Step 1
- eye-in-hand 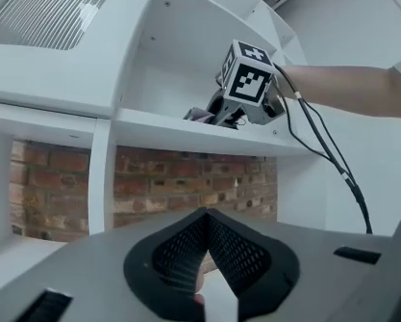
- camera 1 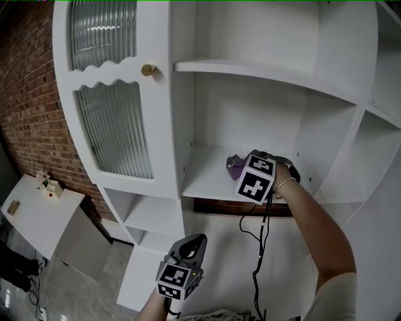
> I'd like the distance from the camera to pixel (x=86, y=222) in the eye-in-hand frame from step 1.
0.363 metres.
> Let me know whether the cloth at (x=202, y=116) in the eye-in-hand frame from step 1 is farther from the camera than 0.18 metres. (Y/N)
Y.
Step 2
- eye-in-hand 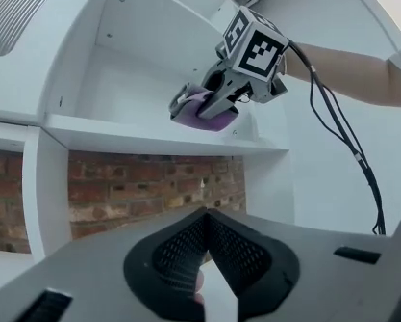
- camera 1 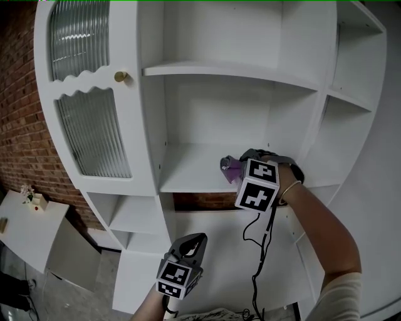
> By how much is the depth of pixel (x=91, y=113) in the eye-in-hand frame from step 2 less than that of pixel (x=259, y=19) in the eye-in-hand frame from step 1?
0.076 metres.
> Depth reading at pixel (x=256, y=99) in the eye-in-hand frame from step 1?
0.201 metres.
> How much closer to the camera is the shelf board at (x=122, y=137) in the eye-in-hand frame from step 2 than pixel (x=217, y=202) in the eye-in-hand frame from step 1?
0.428 metres.
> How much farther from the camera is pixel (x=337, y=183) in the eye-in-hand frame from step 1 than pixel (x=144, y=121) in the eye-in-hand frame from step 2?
0.199 metres.
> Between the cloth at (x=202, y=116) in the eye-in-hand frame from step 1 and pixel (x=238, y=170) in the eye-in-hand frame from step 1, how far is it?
0.439 metres.
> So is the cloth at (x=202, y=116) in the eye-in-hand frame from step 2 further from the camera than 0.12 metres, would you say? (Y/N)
Y.
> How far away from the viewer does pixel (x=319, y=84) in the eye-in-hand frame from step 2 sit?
0.143 metres.
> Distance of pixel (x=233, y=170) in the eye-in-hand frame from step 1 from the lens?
0.650 metres.
